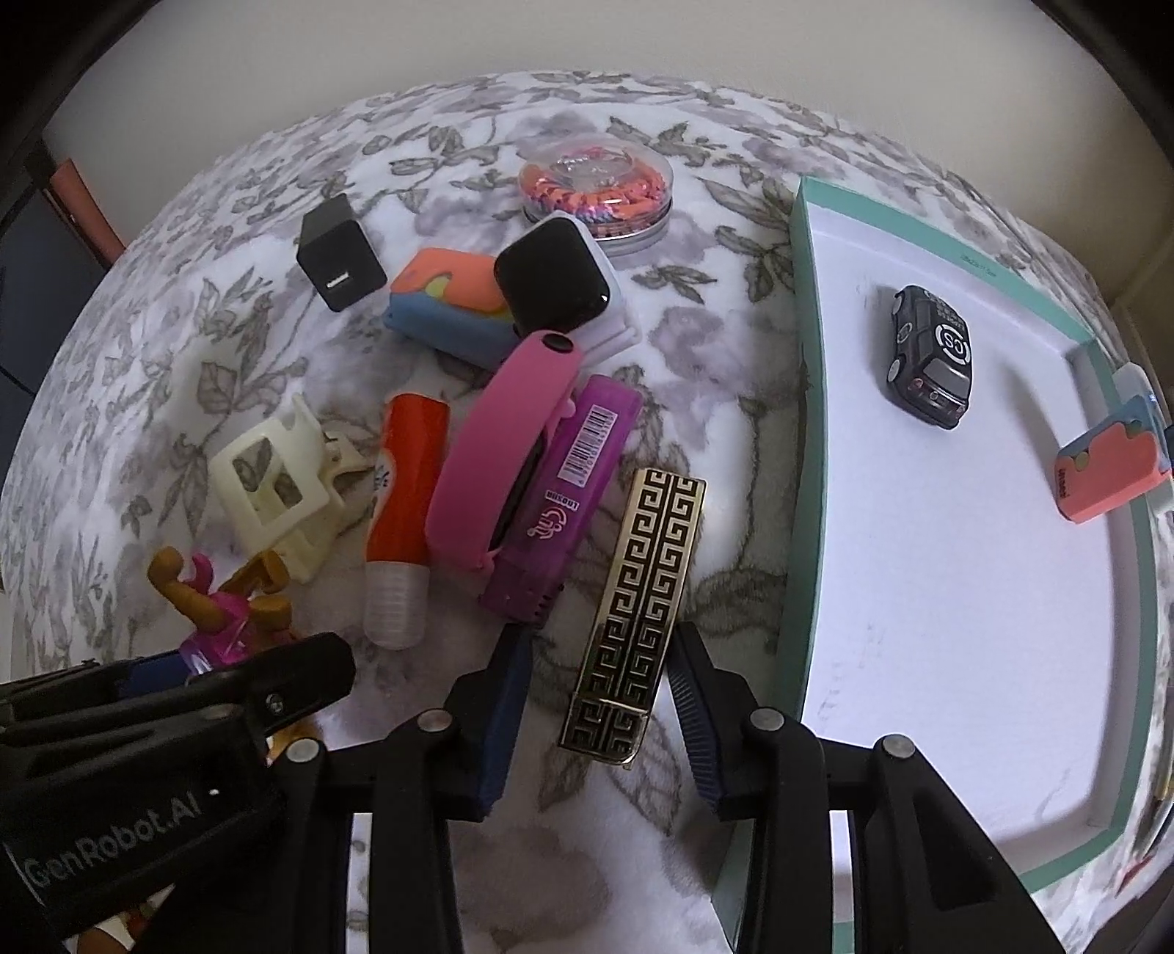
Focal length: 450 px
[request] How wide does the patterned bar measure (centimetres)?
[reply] Around 1.9cm
